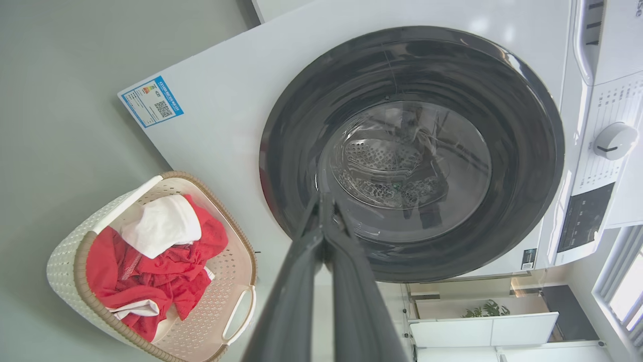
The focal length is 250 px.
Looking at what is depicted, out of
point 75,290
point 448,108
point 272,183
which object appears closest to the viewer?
point 75,290

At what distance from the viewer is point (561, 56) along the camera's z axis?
0.284 meters

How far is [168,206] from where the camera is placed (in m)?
0.409

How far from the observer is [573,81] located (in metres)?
0.296

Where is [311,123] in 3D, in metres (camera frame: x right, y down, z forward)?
(-0.019, -0.112, 0.396)

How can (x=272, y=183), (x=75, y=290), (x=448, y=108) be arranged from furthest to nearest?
1. (x=272, y=183)
2. (x=448, y=108)
3. (x=75, y=290)

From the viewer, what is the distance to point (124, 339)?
30.0 cm

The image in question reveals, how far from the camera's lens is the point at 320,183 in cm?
47.7

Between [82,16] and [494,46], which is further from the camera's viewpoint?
[82,16]

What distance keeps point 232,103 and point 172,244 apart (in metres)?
0.250

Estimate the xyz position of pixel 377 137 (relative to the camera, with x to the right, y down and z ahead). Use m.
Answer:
(0.098, -0.100, 0.443)

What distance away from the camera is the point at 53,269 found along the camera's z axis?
0.281 metres

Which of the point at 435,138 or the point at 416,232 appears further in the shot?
the point at 416,232

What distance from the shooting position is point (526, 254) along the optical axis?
475 mm

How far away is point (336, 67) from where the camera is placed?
330 millimetres

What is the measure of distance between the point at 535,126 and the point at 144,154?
69.2cm

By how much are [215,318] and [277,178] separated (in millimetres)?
303

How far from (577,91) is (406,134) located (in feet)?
0.742

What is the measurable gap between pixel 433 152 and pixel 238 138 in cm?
34.8

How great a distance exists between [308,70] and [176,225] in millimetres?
319

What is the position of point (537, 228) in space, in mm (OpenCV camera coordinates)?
(397, 66, 440)

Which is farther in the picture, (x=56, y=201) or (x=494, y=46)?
(x=56, y=201)

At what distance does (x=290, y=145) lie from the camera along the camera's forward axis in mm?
415
